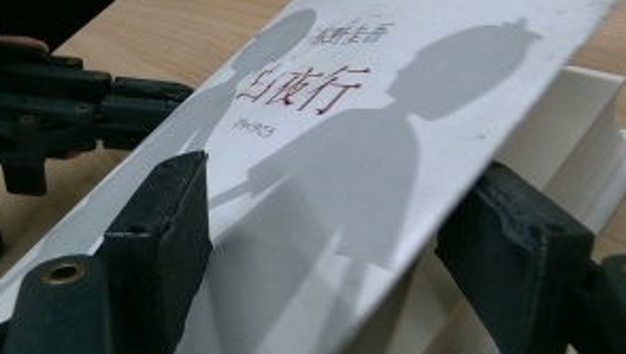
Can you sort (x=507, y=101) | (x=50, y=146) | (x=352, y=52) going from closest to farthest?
(x=507, y=101) < (x=352, y=52) < (x=50, y=146)

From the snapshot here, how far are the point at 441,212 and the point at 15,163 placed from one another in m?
0.183

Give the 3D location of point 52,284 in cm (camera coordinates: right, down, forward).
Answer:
(-3.4, 1.4, 5.9)

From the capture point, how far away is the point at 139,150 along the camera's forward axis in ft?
0.591

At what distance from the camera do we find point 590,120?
10.8 cm

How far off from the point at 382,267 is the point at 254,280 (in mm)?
25

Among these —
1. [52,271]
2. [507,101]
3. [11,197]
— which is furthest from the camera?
[11,197]

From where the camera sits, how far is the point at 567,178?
10.7 cm

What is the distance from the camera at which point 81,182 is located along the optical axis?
27.4 centimetres

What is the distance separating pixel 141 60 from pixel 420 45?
26.9cm

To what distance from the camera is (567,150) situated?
0.105 m

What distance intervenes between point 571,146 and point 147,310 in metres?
0.094

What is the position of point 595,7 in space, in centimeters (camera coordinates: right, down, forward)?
(5.4, -3.2, 9.0)

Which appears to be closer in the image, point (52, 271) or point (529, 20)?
point (52, 271)

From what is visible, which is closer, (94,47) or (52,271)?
(52,271)

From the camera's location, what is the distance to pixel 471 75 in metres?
0.095

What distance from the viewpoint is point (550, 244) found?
0.064 meters

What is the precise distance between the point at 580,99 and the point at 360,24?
7.6 centimetres

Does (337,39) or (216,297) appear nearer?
(216,297)

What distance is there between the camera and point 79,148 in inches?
7.77

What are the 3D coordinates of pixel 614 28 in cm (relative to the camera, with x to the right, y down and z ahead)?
(11.6, -5.7, 18.1)

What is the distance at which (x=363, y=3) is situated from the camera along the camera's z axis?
17.3 centimetres

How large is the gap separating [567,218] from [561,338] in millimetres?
17
